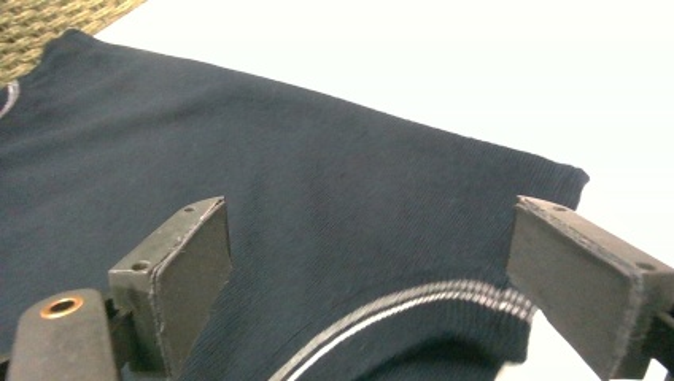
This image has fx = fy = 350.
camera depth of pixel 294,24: 12.8 inches
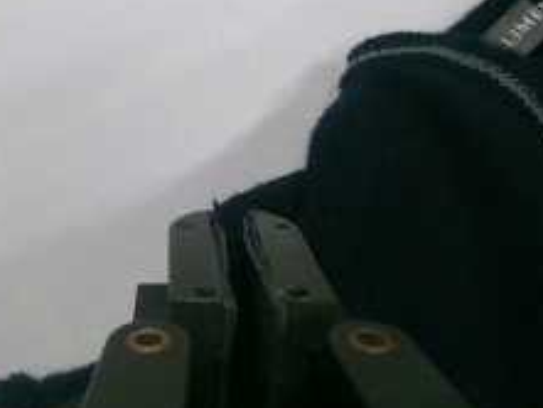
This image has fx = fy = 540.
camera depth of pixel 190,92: 7.3 inches
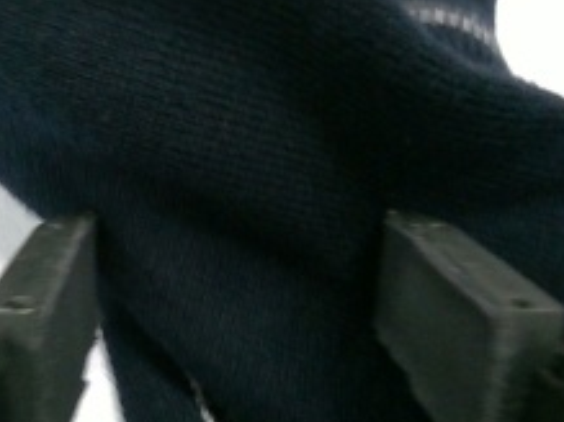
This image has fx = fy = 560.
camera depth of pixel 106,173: 3.8 inches
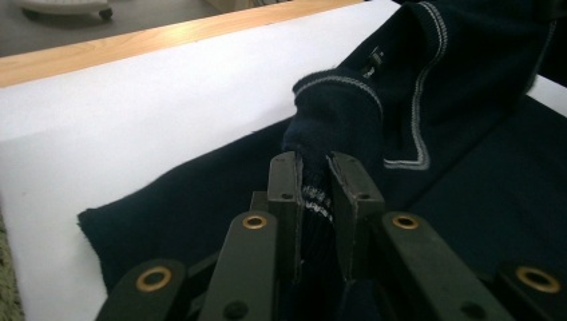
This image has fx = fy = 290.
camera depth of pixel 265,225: 2.7 inches
